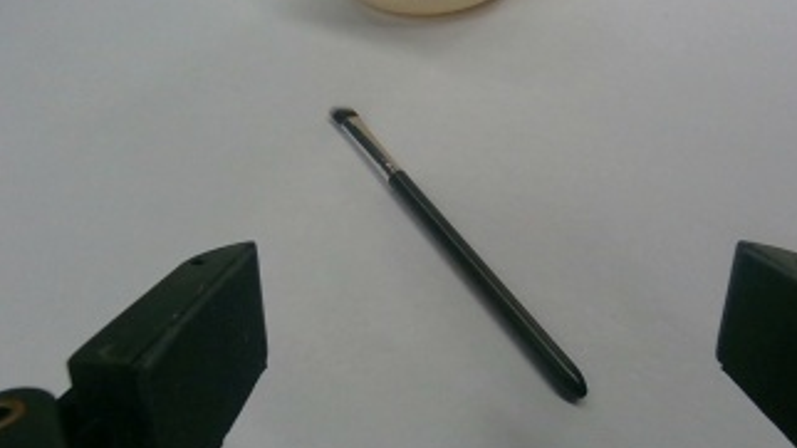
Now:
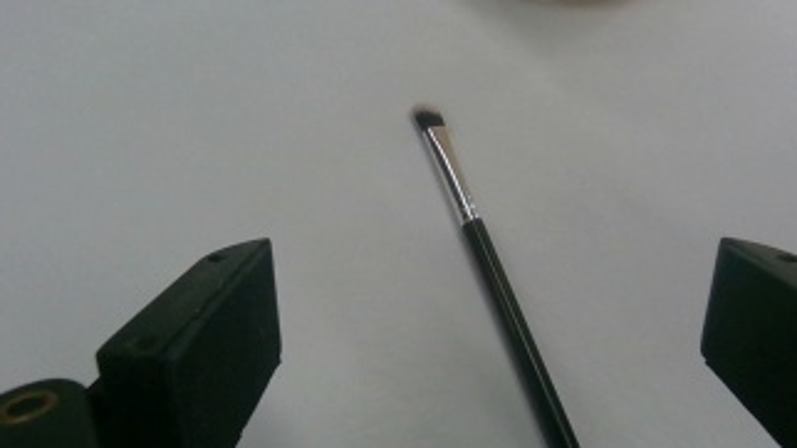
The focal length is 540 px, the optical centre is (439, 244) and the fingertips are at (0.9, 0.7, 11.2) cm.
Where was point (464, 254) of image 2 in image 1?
[398, 205]
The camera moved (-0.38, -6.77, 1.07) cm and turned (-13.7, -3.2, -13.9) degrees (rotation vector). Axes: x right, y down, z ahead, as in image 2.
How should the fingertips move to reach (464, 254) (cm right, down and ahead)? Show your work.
Match in image 1: (398, 205)
Lens distortion: small
Without the rotation = (398, 205) rotated by (13.7, 3.2, 13.9) degrees = (454, 66)
Disparity in y = 66 − 254 = -188 px
Pixels from centre = 66 − 244 = -178 px
Depth = (focal length × move down − pixels from centre × move ahead) ÷ disparity = (540 × (-6.77) − (-178) × 1.07) ÷ (-188) = (-3655.8 − (-190.46)) ÷ (-188) = -3465.34 ÷ (-188) = 18.4 cm
Right of the camera = (x − centre x) × depth ÷ focal length = (464 − 439) × 18.4 ÷ 540 = 0.9 cm
Down from the camera = (y − centre y) × depth ÷ focal length = (254 − 244) × 18.4 ÷ 540 = 0.3 cm
Offset = (right, down, depth) − fingertips = (0.9, 0.3, 18.4) − (0.9, 0.7, 11.2) = (0.0, -0.4, 7.2) cm
Would closing now pinch that exact spot? no
